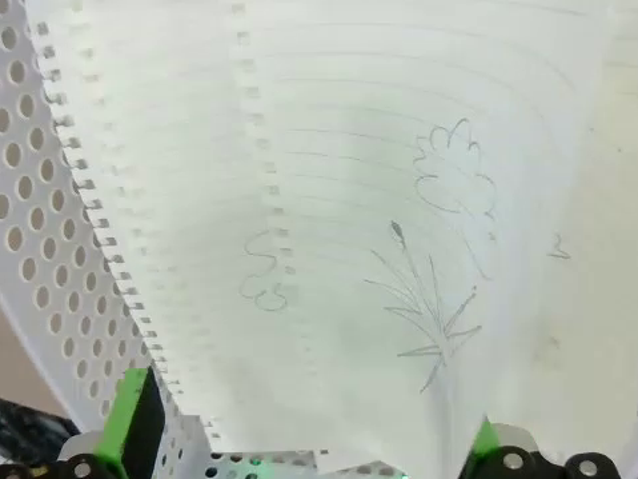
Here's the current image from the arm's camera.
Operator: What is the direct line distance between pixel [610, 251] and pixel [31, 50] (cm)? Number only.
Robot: 18.7
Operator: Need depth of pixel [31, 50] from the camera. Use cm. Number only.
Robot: 13.1
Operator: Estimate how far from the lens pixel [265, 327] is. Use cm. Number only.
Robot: 18.6
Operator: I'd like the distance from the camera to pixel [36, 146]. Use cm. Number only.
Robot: 14.1
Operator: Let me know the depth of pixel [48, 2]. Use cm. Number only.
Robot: 12.6
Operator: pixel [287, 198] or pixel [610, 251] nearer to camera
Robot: pixel [610, 251]
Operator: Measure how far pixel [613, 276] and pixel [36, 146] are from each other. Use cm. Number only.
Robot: 18.4
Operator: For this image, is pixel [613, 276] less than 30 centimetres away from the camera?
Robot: yes
